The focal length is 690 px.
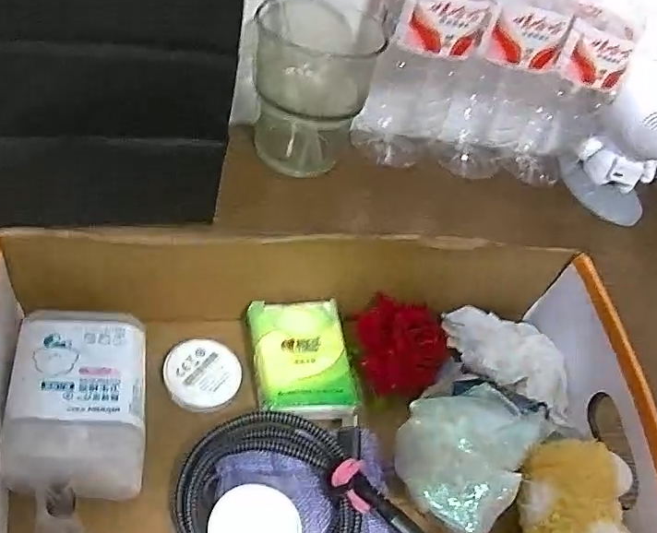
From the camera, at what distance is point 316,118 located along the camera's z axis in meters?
0.462

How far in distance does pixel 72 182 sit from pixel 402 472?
25.2 centimetres

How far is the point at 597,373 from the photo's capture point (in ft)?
1.223

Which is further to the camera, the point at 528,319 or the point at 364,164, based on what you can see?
the point at 364,164

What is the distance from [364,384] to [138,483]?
0.137 metres

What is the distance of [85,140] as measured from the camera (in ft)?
1.234

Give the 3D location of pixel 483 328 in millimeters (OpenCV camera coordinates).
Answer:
(92, 34, 402)

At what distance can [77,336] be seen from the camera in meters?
0.309

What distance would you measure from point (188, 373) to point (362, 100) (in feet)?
0.742

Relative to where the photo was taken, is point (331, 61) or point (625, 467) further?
point (331, 61)

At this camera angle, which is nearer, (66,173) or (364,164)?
(66,173)

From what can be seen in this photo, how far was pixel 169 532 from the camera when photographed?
11.62 inches

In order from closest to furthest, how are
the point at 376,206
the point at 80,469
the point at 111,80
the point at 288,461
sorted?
the point at 80,469 < the point at 288,461 < the point at 111,80 < the point at 376,206

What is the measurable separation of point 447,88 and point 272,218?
157 millimetres

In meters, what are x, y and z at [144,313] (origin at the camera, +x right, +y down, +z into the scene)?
(-0.099, 0.025, 0.362)

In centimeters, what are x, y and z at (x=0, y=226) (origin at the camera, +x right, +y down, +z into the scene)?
(-20.2, -3.0, 39.8)

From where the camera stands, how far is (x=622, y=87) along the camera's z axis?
0.499m

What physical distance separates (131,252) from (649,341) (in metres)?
0.372

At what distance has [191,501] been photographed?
0.980 ft

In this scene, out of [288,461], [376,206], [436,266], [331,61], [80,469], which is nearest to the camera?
[80,469]

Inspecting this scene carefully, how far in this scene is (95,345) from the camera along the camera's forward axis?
1.010ft

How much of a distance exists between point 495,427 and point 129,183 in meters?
0.252

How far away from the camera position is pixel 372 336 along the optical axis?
0.368 m
